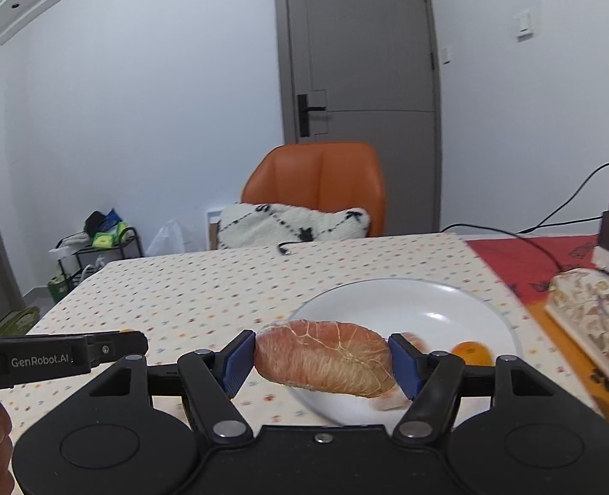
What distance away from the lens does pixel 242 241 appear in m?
0.916

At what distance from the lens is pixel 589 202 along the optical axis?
591 mm

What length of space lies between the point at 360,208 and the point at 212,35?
4.536 feet

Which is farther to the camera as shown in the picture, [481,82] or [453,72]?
[453,72]

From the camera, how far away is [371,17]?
1.373m

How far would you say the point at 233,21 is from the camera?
140.1 cm

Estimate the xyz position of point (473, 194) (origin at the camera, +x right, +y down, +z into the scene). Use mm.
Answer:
(784, -256, 1323)

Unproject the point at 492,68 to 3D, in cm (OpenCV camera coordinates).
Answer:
(73.0, -72.5, 94.8)

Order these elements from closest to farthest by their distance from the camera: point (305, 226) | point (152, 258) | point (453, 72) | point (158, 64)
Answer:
1. point (152, 258)
2. point (305, 226)
3. point (453, 72)
4. point (158, 64)

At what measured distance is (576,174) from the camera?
0.630 m

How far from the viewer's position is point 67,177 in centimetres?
170.2

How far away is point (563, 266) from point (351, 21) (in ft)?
5.309

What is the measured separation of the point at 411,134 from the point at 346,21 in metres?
0.738

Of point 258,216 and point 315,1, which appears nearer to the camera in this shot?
point 258,216

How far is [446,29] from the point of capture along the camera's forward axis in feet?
4.057

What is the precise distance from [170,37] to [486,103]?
5.534 ft

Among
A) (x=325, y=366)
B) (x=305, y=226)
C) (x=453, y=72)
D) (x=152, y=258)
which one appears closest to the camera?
(x=325, y=366)

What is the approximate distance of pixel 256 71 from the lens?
151.5 centimetres

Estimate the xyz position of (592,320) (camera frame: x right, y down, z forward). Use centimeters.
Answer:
(28.4, 6.8, 21.0)

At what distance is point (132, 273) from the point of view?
0.517m

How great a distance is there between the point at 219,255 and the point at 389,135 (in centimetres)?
137.0

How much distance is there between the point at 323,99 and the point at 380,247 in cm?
129.6
